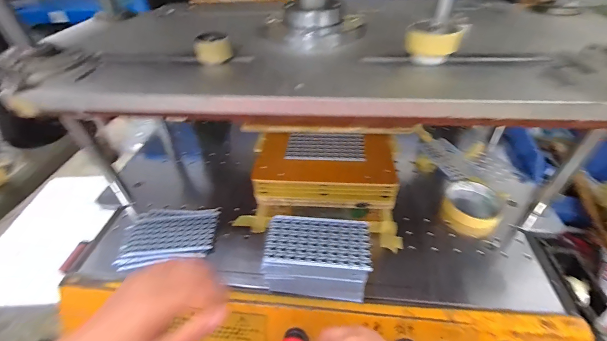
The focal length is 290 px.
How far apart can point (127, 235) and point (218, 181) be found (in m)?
0.381

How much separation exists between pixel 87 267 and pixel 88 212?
0.949 feet

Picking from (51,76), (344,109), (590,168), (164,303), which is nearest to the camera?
(164,303)

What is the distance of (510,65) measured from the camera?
0.294 meters

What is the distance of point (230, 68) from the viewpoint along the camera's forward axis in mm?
329

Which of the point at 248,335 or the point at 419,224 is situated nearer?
the point at 248,335

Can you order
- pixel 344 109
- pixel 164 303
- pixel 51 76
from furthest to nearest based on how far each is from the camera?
pixel 51 76, pixel 344 109, pixel 164 303

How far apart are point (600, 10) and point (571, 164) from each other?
0.701ft

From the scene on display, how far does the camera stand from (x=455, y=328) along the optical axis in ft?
1.108

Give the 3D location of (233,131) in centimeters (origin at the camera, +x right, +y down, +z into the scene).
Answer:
(-18.3, -10.0, 75.8)

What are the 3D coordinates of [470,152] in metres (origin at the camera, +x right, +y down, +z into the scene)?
(0.317, -0.034, 0.554)

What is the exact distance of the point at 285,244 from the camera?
337mm

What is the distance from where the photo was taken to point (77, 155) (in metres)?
0.734

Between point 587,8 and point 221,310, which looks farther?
point 587,8

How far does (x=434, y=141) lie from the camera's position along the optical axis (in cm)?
59.0

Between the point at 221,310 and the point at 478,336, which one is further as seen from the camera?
the point at 478,336

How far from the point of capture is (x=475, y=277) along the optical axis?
582 millimetres

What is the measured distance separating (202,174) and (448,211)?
0.601 meters

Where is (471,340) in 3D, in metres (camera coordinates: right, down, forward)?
(0.194, 0.196, 0.337)

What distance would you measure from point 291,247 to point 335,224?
60 millimetres

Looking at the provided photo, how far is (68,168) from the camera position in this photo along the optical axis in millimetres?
727

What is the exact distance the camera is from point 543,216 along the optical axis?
442 millimetres

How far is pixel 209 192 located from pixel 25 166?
0.435 metres
